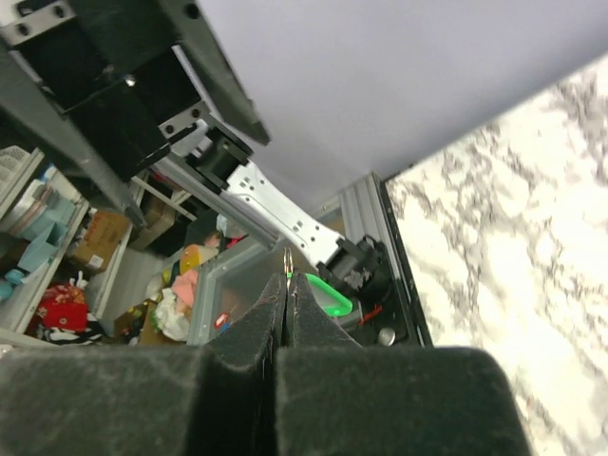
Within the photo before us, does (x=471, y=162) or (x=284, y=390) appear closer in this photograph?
(x=284, y=390)

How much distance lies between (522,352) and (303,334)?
0.49m

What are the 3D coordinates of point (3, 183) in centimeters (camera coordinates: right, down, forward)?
(-165.3, -25.2, 200.8)

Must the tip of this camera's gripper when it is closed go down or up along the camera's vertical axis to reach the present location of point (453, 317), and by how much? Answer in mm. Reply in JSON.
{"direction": "down", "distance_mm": 110}

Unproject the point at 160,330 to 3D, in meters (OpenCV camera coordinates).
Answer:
(-0.821, 0.561, 2.080)

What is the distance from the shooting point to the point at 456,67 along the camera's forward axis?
660mm

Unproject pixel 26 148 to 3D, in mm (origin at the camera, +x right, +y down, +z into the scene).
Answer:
(-1712, -497, 2249)

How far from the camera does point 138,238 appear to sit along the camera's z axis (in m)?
2.83

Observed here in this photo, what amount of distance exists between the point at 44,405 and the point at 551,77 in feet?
2.80

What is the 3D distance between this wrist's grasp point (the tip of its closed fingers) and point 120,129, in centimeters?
15.0

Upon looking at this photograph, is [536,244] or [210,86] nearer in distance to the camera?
[210,86]

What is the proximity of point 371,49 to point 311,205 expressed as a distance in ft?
1.26

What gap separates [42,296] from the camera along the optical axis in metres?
1.81

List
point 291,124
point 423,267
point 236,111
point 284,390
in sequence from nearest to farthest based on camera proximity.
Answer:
point 284,390, point 236,111, point 423,267, point 291,124

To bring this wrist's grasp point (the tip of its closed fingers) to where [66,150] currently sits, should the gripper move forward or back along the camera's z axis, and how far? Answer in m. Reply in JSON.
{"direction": "forward", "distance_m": 0.023}

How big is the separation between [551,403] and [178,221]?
2.73 metres

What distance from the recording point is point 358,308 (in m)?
0.66

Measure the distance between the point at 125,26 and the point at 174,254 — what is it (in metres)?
3.01

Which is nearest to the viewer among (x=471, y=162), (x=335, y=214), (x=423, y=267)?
(x=423, y=267)

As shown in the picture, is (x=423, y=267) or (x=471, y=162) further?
(x=471, y=162)

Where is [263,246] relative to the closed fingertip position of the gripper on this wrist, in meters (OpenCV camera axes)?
(-0.102, 0.022, 0.797)

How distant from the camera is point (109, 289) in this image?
2110 millimetres

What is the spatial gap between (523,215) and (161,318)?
1937 mm

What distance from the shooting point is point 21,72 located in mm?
177

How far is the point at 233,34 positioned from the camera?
0.60m

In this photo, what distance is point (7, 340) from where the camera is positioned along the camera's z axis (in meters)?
1.62

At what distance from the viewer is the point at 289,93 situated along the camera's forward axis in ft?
2.24
